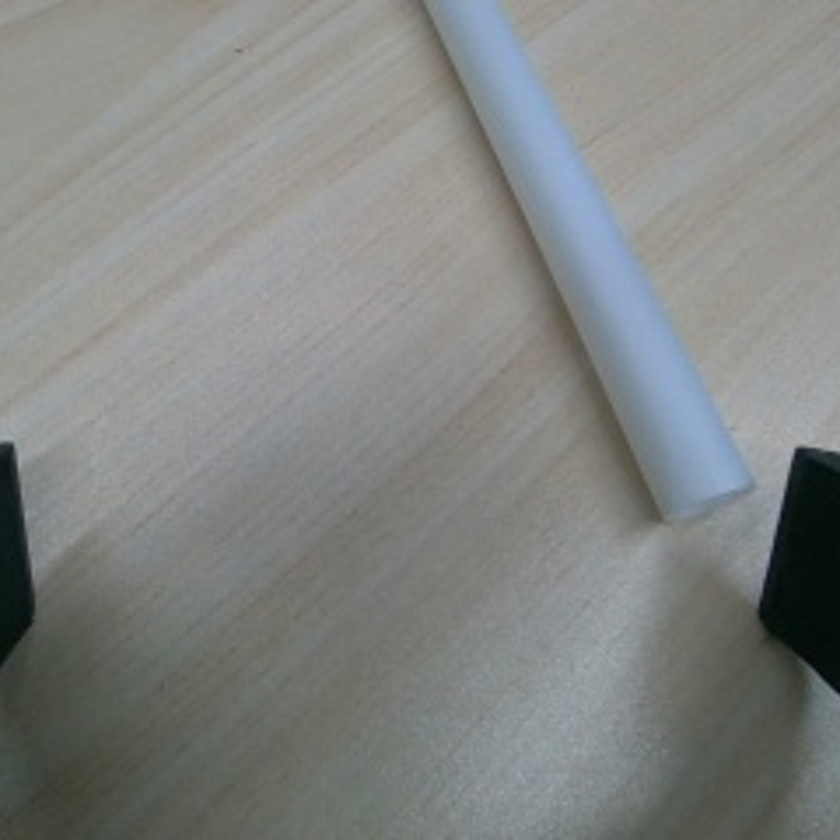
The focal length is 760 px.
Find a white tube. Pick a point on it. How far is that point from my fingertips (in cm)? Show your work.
Where the fingertips would meet: pixel (394, 470), depth ≈ 11.4 cm
White tube: pixel (691, 463), depth ≈ 9.9 cm
Ahead = object depth − fingertip depth = 9.9 − 11.4 = -1.5 cm
Right of the fingertips ≈ 3.8 cm
Down from the fingertips ≈ -0.2 cm
Total distance = √(ahead² + right² + down²) = √((-1.5)² + 3.8² + (-0.2)²) = 4.1 cm
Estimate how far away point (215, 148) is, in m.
0.137
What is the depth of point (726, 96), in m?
0.143
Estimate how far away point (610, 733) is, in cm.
9.4
